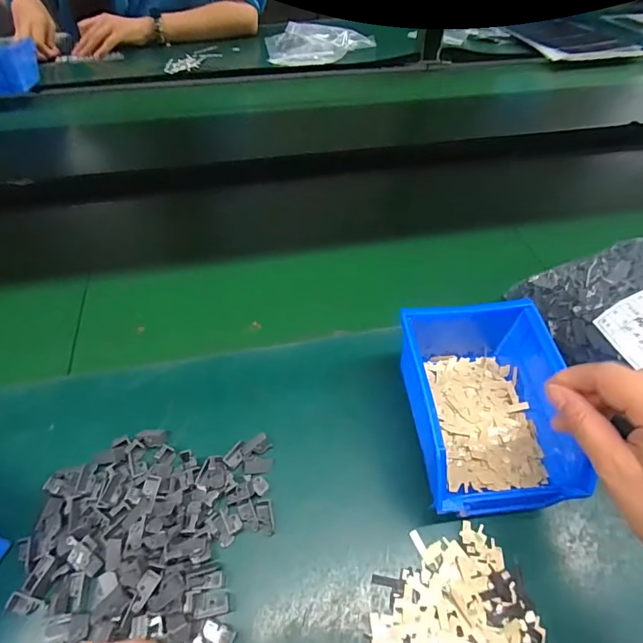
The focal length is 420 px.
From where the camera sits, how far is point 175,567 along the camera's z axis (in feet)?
0.873

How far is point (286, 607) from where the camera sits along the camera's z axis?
265 millimetres

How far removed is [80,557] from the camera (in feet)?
0.883

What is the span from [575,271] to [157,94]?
2.949 feet

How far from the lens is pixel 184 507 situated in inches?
11.35

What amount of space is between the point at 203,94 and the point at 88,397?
2.721ft

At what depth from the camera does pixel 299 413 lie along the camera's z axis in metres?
0.350

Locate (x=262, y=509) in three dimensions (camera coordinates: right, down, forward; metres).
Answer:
(-0.042, 0.133, 0.295)

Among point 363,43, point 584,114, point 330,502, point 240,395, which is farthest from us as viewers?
point 584,114

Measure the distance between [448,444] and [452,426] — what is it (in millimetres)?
14

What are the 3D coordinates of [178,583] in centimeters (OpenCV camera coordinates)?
(-8.9, 16.4, 26.0)

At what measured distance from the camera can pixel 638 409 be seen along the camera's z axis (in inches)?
7.72

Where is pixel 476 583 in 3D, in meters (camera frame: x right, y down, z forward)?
(0.101, 0.171, 0.272)

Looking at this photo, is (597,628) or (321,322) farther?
(321,322)

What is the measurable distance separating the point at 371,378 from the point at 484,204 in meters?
0.798

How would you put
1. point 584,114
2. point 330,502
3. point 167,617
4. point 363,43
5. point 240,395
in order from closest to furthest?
point 167,617 → point 330,502 → point 240,395 → point 363,43 → point 584,114

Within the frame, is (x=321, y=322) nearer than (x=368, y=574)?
No

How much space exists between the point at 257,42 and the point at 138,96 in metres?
0.301

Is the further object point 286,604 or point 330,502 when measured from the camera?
point 330,502

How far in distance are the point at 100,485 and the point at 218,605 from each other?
0.390ft

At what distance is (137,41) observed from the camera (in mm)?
892

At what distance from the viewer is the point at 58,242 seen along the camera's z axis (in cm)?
64.5

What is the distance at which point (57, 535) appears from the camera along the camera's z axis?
27.8cm
